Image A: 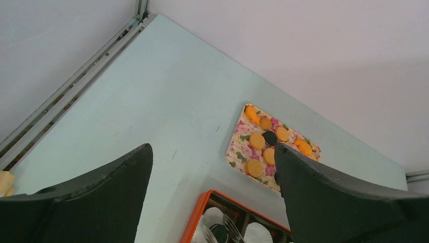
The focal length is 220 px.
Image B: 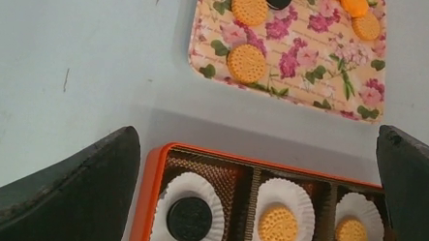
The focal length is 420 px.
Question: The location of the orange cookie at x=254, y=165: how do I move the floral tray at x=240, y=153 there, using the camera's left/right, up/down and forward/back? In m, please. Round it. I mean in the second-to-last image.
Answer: 0.03 m to the right, then 0.03 m down, then 0.01 m back.

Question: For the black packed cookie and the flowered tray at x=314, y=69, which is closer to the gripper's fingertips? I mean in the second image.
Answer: The black packed cookie.

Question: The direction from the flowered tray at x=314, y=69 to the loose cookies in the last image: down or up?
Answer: Up.

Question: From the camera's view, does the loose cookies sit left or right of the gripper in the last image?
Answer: Left.

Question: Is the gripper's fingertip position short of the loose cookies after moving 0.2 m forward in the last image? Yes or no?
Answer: Yes.

